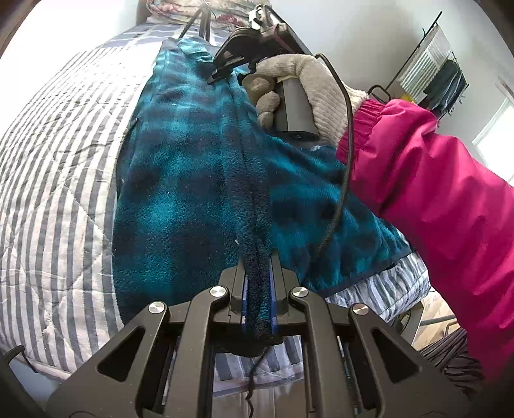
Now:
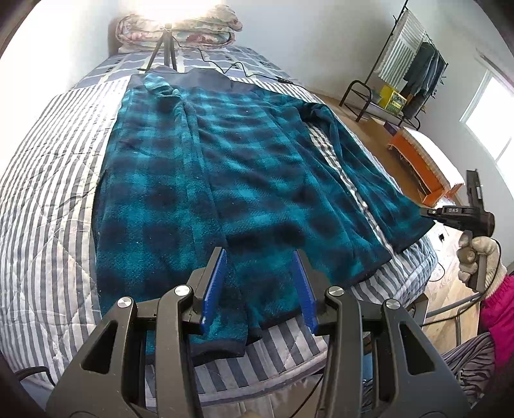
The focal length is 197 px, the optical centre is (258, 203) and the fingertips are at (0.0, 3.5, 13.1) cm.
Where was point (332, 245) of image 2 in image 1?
[365, 230]
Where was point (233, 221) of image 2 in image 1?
[277, 188]
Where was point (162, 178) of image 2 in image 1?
[204, 126]
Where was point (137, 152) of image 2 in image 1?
[176, 104]
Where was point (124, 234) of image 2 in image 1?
[154, 183]
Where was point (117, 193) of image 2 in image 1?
[151, 139]
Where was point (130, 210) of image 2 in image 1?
[165, 157]
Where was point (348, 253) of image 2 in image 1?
[377, 239]
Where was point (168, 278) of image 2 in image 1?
[203, 232]
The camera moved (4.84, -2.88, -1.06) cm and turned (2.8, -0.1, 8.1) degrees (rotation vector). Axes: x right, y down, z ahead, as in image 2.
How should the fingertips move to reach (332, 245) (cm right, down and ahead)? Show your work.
Match in image 1: (365, 230)
Lens distortion: too large to triangulate
Depth ≈ 23.6 cm
Right of the camera ≈ 9.6 cm
Down from the camera ≈ 5.4 cm
Offset = (right, down, depth) - fingertips = (9.6, 5.4, 23.6) - (0.0, 3.5, 13.1) = (9.6, 1.9, 10.5) cm
Between the fingers? no
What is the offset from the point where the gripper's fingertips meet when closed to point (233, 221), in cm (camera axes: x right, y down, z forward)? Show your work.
Match in image 1: (277, 188)
Lens distortion: small
Corrected for the turn = (277, 188) rotated by (-2.8, 0.1, -8.1) degrees = (276, 195)
Disparity in x = 276 - 233 = 43 px
Pixels from centre = 276 - 258 = 18 px
Depth = (focal length × move right - pixels from centre × move ahead) / disparity = (197 × 4.84 - 18 × (-1.06)) / 43 = (953.48 - (-19.08)) / 43 = 972.56 / 43 = 22.6 cm
Right of the camera = (x - centre x) × depth / focal length = (233 - 258) × 22.6 / 197 = -2.9 cm
Down from the camera = (y - centre y) × depth / focal length = (221 - 203) × 22.6 / 197 = 2.1 cm
Offset = (right, down, depth) - fingertips = (-2.9, 2.1, 22.6) - (0.0, 3.5, 13.1) = (-2.9, -1.4, 9.5) cm
Between the fingers? no
